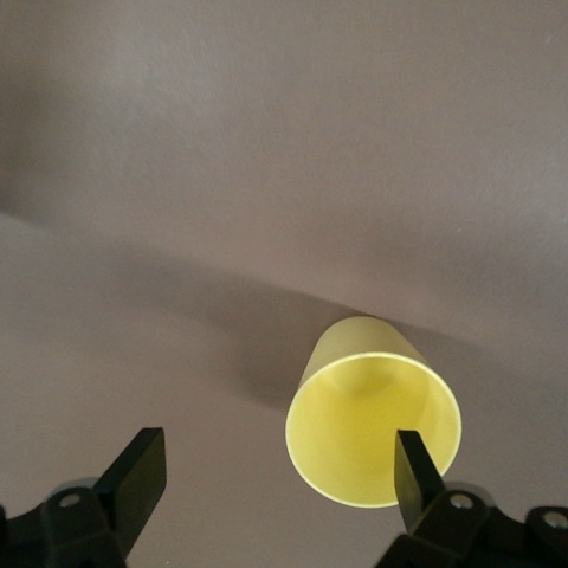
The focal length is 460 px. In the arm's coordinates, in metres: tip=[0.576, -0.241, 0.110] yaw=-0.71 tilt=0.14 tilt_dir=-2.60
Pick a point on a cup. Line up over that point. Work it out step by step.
Cup: at (368, 387)
Going straight down, the gripper lands at: (286, 421)
Gap right in the image ≈ 0.041 m
Gap up in the image ≈ -0.020 m, after correcting for the viewing angle (in raw pixels, the point is above the landing spot)
Image right, in the arm's axes = (cos(yaw), sin(yaw)) = (cos(-0.71), sin(-0.71)) = (0.758, -0.652)
Image up, in the arm's axes = (-sin(yaw), cos(yaw)) = (0.652, 0.758)
Move = gap right * image right + gap up * image up = 0.041 * (0.758, -0.652) + (-0.020) * (0.652, 0.758) = (0.018, -0.042) m
New position = tip + move = (0.576, -0.241) + (0.018, -0.042) = (0.594, -0.283) m
Distance to move = sqrt(0.018^2 + (-0.042)^2) = 0.046 m
Lined up before the move (within 0.02 m)? 0.046 >= 0.02, so no
